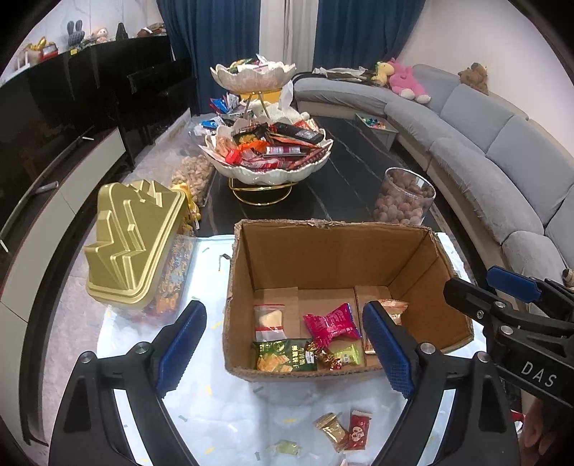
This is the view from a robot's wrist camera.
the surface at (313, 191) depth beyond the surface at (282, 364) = 25.6 cm
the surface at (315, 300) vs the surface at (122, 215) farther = the surface at (315, 300)
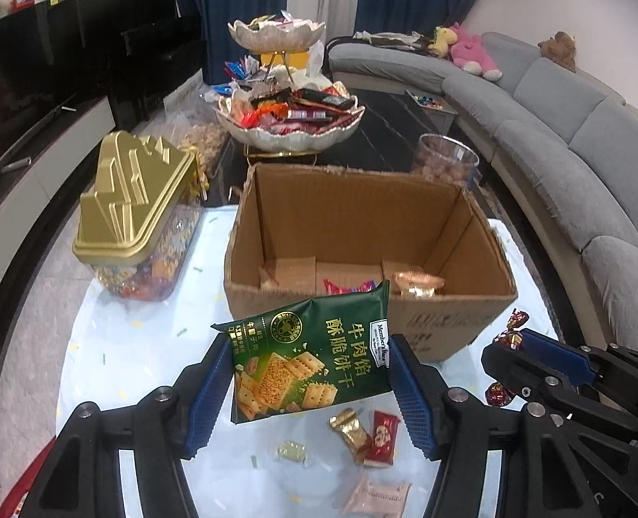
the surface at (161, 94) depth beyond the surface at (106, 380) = 130.1 cm
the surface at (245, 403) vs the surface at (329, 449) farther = the surface at (329, 449)
